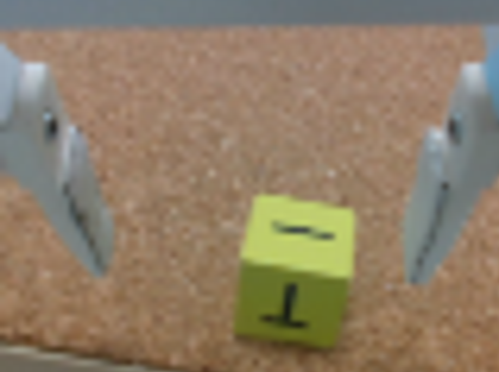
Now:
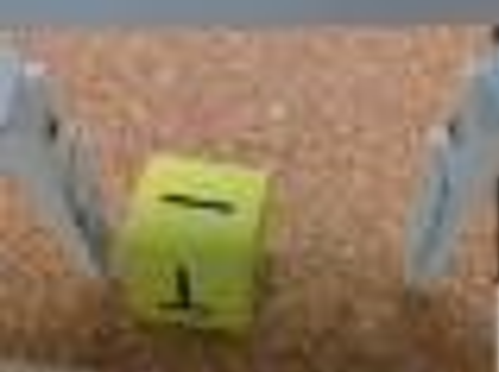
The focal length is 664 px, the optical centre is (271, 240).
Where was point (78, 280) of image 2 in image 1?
[179, 303]
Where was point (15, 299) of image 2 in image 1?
[127, 318]
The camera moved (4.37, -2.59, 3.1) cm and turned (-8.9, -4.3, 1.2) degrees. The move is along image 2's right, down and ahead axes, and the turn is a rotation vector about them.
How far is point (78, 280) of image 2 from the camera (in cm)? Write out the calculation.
In image 1: (179, 303)
Lens distortion: small
Corrected for the turn = (179, 303) rotated by (8.9, 4.3, -1.2) degrees = (230, 201)
Shift in x = 230 - 78 = 152 px
Pixels from centre = 230 - 271 = -41 px
Depth = (focal length · move right - pixels from centre · move ahead) / shift = (664 · 4.37 - (-41) · 3.1) / 152 = (2901.68 - (-127.1)) / 152 = 3028.78 / 152 = 19.9 cm
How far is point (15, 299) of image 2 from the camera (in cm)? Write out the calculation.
In image 1: (127, 318)
Lens distortion: small
Corrected for the turn = (127, 318) rotated by (8.9, 4.3, -1.2) degrees = (180, 217)
Shift in x = 180 - 15 = 165 px
Pixels from centre = 180 - 271 = -91 px
Depth = (focal length · move right - pixels from centre · move ahead) / shift = (664 · 4.37 - (-91) · 3.1) / 165 = (2901.68 - (-282.1)) / 165 = 3183.78 / 165 = 19.3 cm
